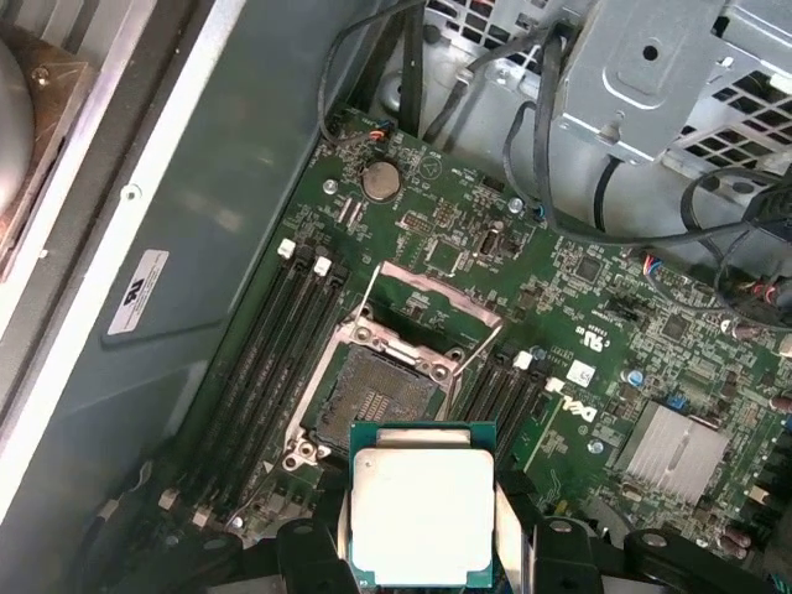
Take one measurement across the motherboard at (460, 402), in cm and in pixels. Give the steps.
Actual size ≈ 32.1 cm
Edge pixels: (242, 301), (758, 540)
Size in pixels = sqrt((758 - 242)^2 + (540 - 301)^2) = 569 px
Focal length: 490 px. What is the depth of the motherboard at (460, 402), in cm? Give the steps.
Depth = focal length * actual size / size in pixels = 490 * 32.1 / 569 = 27.6 cm
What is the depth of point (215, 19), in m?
0.118
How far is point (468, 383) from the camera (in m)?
0.273
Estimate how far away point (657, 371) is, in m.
0.273
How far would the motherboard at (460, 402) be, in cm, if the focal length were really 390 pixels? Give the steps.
Depth = focal length * actual size / size in pixels = 390 * 32.1 / 569 = 22.0 cm
